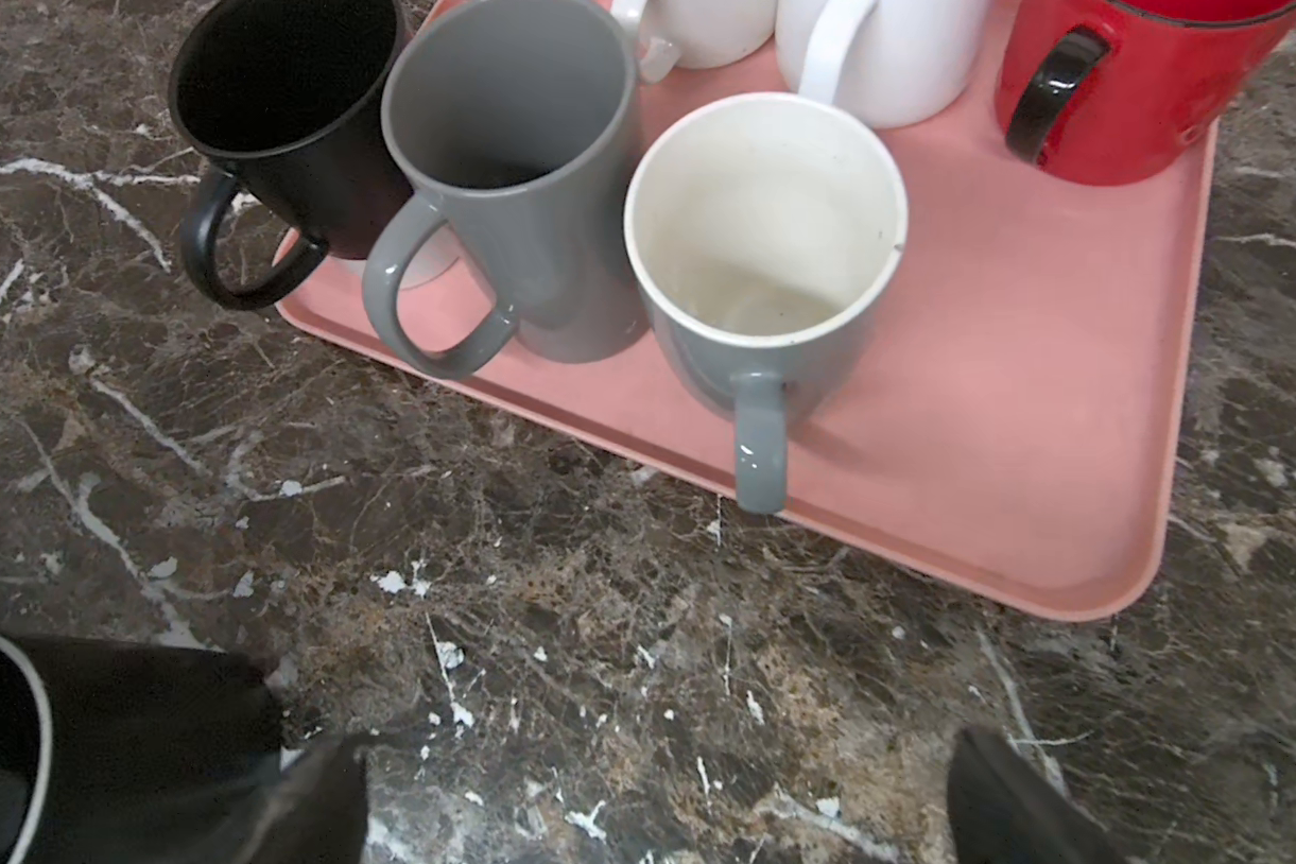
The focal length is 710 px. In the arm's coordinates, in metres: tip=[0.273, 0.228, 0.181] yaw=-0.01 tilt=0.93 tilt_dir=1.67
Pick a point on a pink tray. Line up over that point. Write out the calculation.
Pink tray: at (1014, 394)
Going straight down, the gripper lands at: (717, 750)
Error right in the image: about 0.120 m
Error up in the image: about 0.115 m
Image right, in the arm's axes = (cos(yaw), sin(yaw)) = (cos(-0.01), sin(-0.01)) = (1.000, -0.010)
Image up, in the arm's axes = (-sin(yaw), cos(yaw)) = (0.010, 1.000)
Move = error right * image right + error up * image up = 0.120 * (1.000, -0.010) + 0.115 * (0.010, 1.000) = (0.121, 0.114) m
Target = tip + move = (0.273, 0.228) + (0.121, 0.114) = (0.394, 0.342) m
Length of the move = sqrt(0.121^2 + 0.114^2) = 0.166 m
Lined up before moving (within 0.02 m)? 0.166 >= 0.02, so no
